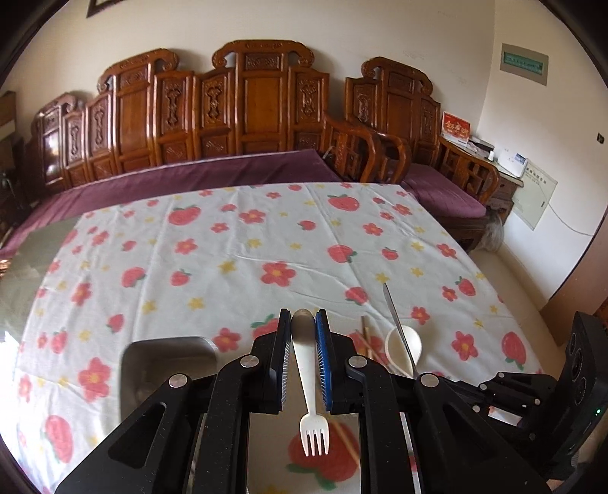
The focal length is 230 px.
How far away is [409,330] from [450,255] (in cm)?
27.4

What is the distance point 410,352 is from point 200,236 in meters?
0.41

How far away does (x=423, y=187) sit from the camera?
0.94 metres

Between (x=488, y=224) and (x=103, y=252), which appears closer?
(x=103, y=252)

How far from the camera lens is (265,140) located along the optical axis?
1.08 metres

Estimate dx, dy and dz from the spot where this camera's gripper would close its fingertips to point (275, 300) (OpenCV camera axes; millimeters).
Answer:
(-41, 26, 206)

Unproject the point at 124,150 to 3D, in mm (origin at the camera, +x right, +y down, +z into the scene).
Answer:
(-968, -583, 884)

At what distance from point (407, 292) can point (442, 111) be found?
1567 millimetres

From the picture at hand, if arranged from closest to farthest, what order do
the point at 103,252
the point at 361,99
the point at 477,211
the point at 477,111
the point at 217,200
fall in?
the point at 103,252 → the point at 217,200 → the point at 477,211 → the point at 361,99 → the point at 477,111

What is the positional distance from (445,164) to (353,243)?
1.27 m

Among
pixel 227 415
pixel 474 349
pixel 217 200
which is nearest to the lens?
pixel 227 415

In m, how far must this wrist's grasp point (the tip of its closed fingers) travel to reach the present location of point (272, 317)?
0.20

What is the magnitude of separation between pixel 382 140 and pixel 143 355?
3.098 ft

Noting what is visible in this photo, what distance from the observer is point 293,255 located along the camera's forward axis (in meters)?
0.41

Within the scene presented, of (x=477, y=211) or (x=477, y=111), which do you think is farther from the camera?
(x=477, y=111)

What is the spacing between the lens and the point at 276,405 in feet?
0.22

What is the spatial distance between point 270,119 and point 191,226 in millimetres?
867

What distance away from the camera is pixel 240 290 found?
34.2cm

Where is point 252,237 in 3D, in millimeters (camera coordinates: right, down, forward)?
(-98, -40, 435)

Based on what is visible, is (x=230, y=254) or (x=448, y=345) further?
(x=230, y=254)

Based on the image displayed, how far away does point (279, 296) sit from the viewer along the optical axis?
0.34m

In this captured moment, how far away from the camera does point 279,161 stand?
1.01 meters

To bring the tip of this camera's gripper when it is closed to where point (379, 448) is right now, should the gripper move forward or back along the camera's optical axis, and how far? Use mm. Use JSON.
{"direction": "back", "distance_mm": 89}

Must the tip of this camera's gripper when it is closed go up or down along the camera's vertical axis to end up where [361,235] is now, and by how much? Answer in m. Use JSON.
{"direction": "up", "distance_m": 0.082}

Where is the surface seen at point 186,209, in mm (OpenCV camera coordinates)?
(-276, -115, 492)

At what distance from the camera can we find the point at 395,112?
1.12 m

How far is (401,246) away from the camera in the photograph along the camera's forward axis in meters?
0.46
